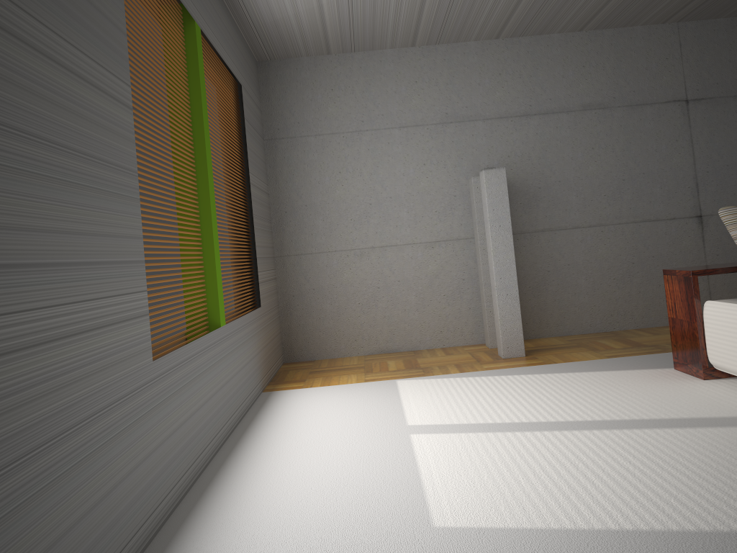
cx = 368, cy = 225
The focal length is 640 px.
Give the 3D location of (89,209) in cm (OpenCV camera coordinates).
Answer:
(-96, -6, 219)

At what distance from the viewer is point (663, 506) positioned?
234 centimetres

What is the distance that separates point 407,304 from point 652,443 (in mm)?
3650

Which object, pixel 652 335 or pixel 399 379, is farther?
pixel 652 335

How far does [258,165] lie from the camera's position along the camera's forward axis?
19.8 feet

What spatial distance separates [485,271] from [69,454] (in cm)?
479

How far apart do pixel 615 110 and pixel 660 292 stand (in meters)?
1.95

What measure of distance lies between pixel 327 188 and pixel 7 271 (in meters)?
5.00

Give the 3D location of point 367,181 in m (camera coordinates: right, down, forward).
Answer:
(-0.01, -0.45, 6.60)

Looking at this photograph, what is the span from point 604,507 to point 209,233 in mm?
2647

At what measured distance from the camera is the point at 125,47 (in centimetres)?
270

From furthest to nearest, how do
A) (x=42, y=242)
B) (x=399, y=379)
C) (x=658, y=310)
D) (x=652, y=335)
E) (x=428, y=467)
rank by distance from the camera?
(x=658, y=310) > (x=652, y=335) > (x=399, y=379) > (x=428, y=467) > (x=42, y=242)

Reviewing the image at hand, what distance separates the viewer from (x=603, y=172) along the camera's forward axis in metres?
6.62

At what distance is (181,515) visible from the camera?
2701mm

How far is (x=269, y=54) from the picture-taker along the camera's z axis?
6.47m

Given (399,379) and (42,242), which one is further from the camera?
(399,379)

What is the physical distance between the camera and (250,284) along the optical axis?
6283 millimetres

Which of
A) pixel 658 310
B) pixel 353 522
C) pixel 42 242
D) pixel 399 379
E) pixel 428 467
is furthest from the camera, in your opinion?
pixel 658 310

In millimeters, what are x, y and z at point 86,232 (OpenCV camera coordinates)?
(-950, 25, 2139)

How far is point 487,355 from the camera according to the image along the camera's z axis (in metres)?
5.84

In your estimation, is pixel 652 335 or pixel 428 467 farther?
pixel 652 335

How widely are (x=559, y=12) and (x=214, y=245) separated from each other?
409 cm

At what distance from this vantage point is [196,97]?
3999 millimetres
